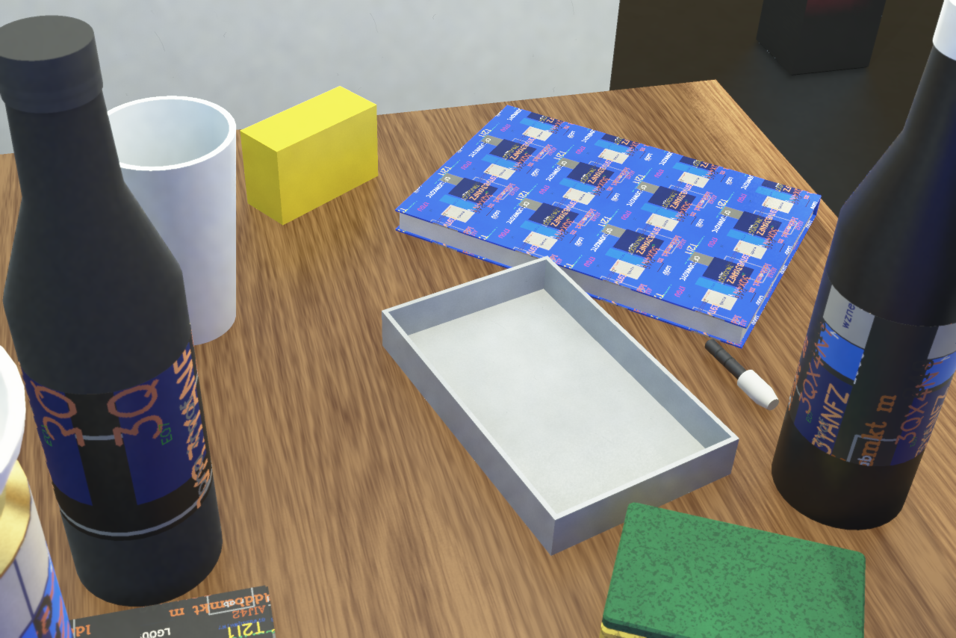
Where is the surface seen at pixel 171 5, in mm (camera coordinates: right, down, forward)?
(-237, -242, 923)

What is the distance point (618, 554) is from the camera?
1.542 feet

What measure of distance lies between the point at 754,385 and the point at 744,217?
138 millimetres

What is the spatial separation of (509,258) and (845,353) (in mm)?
231

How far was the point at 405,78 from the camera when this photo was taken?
1.02 meters

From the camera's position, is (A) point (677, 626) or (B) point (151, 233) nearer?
(B) point (151, 233)

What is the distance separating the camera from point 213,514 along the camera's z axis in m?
0.48

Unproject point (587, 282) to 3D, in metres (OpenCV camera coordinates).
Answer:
(0.059, -0.019, 0.640)

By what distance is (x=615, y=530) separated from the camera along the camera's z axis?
516 millimetres

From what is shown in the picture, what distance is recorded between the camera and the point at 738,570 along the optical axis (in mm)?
466

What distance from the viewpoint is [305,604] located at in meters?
0.48

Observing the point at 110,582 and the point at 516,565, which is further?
the point at 516,565

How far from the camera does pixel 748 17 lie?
276.2 centimetres

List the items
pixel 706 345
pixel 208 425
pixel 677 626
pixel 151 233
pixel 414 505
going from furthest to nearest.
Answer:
1. pixel 706 345
2. pixel 208 425
3. pixel 414 505
4. pixel 677 626
5. pixel 151 233

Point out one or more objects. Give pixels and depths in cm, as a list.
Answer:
- bottle (102, 332): 39.0 cm
- block (310, 154): 67.5 cm

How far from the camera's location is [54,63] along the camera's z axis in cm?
34.5

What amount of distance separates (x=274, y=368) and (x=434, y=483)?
110 mm

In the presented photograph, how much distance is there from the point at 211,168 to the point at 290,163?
132 millimetres
